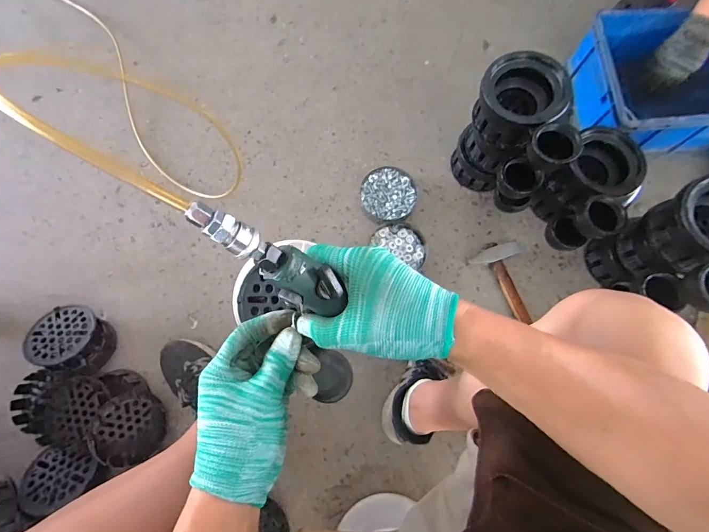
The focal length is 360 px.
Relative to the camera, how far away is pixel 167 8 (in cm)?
97.1

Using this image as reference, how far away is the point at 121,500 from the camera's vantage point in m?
0.408

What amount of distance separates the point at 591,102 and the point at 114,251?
116.8 cm

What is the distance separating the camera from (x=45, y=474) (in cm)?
64.4

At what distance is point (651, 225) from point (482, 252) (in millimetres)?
288

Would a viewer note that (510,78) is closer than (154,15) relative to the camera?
Yes

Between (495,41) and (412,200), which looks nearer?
(412,200)

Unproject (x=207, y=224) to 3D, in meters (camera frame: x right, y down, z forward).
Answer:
(-0.096, -0.027, 0.230)

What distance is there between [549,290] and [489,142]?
35.7cm

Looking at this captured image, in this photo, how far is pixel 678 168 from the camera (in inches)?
33.48

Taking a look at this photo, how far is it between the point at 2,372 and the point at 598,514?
1.062 metres

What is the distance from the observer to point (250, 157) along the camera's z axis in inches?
34.34

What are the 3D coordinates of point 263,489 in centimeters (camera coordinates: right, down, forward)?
(-7.2, 17.6, 28.3)

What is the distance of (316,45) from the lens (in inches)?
37.29

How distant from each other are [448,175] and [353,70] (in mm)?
380

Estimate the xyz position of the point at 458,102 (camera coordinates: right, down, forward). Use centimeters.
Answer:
(26.2, -41.9, 92.6)

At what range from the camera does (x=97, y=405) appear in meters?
0.694

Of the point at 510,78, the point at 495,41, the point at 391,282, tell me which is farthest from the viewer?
the point at 495,41

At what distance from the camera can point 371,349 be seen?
0.902 ft

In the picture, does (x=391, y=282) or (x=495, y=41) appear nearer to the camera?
(x=391, y=282)

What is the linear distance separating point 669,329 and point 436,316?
0.734 ft

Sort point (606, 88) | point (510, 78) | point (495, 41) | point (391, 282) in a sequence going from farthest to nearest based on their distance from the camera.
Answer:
point (495, 41) > point (606, 88) > point (510, 78) > point (391, 282)

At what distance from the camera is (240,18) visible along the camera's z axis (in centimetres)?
97.9
